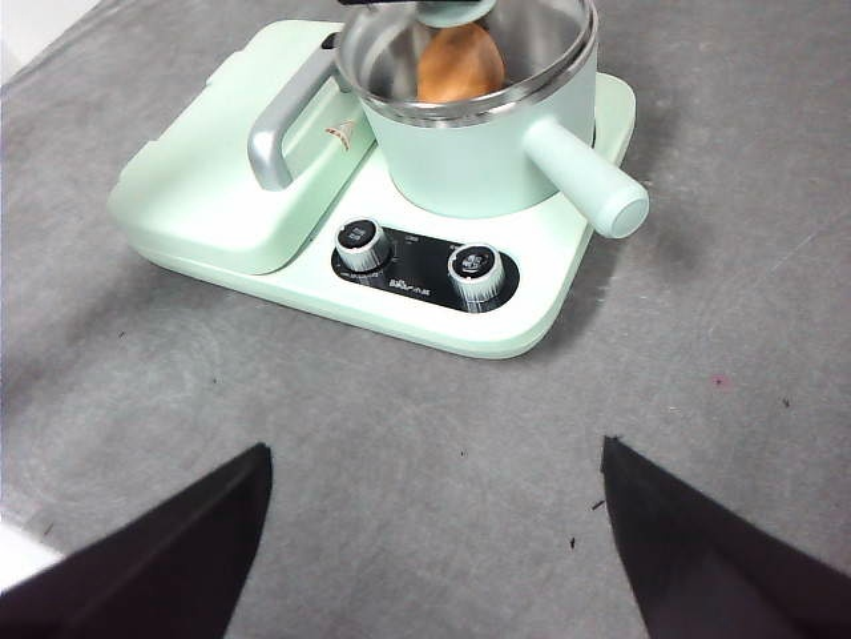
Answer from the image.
forward reach from the jaw tips to the potato	30.1 centimeters.
end effector tip to the steamer distance	26.9 centimeters.
the potato horizontal offset from tool tip	1.4 centimeters to the right.
